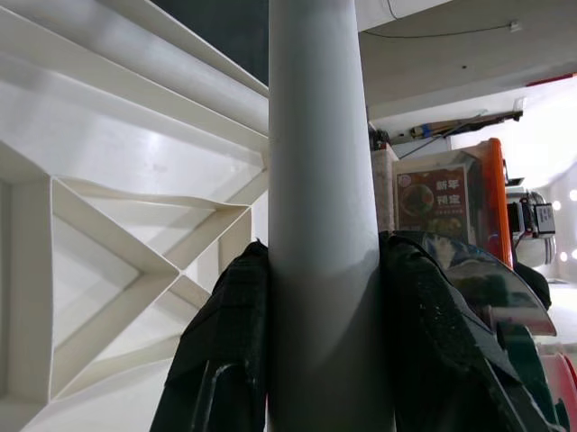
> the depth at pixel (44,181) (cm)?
Around 17.5 cm
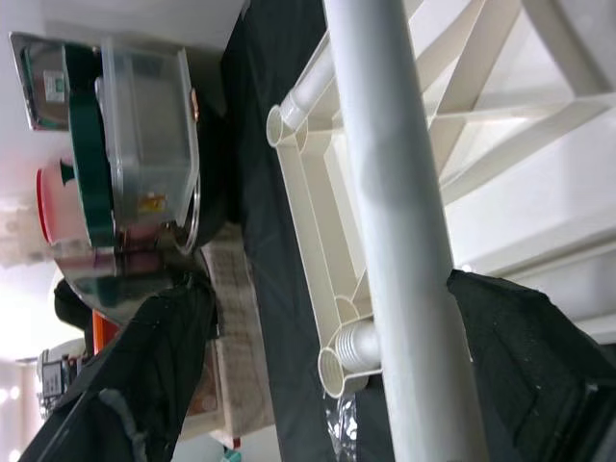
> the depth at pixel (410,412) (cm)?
Around 10.4 cm
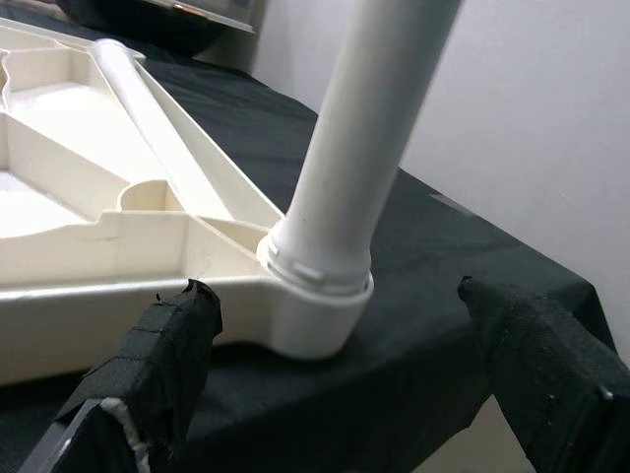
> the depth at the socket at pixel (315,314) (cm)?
Around 20.0 cm
